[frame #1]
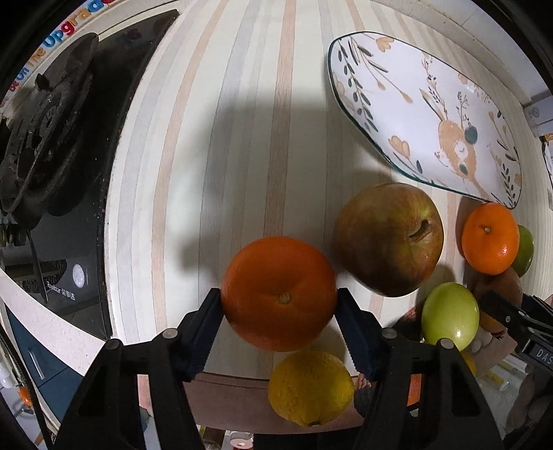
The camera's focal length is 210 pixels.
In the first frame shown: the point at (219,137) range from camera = 5.5in.
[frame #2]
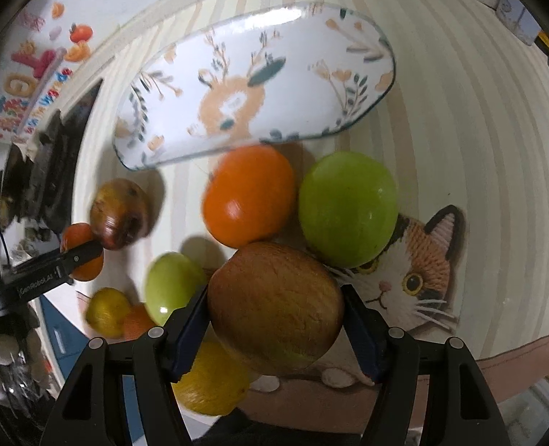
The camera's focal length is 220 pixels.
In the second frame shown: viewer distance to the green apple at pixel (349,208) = 3.8in.
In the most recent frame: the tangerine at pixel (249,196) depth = 4.3in.
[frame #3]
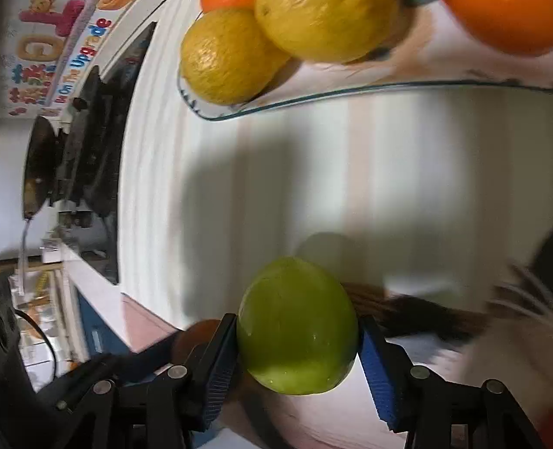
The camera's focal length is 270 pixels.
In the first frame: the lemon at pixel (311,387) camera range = 3.8in.
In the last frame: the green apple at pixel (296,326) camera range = 3.6in.
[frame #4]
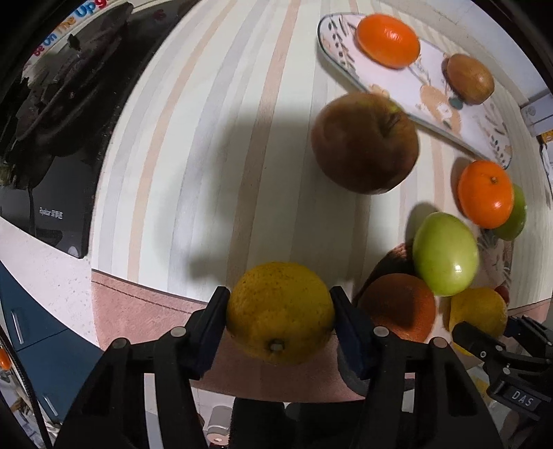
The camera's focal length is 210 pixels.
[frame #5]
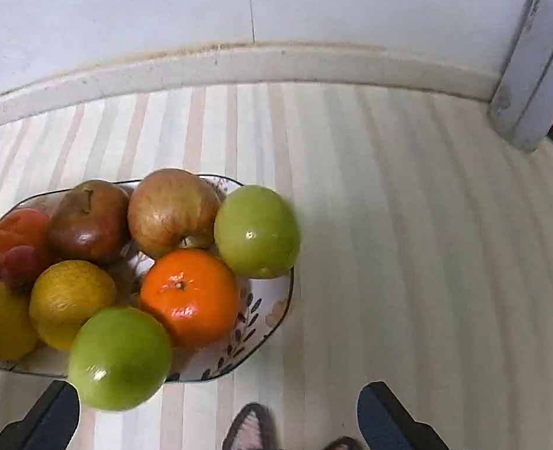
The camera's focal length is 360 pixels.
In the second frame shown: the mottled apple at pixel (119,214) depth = 5.8in.
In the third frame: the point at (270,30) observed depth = 3.5in.
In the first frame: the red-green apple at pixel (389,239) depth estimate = 3.5in.
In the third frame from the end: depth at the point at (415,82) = 3.1in.
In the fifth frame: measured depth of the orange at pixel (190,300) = 7.8in.
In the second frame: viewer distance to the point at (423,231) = 5.0in.
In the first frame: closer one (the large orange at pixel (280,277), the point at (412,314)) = The large orange at pixel (280,277).
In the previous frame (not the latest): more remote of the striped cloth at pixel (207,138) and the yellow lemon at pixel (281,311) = The striped cloth.
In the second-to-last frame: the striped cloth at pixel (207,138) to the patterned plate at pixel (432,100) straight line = 8.7in.
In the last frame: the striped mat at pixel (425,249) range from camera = 11.2in.
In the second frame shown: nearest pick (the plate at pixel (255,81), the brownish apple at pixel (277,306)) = The brownish apple.
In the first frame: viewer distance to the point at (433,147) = 5.3in.
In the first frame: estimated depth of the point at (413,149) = 5.3in.
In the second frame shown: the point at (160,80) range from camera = 7.7in.
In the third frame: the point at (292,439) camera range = 5.7in.
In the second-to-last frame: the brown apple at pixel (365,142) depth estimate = 3.5in.
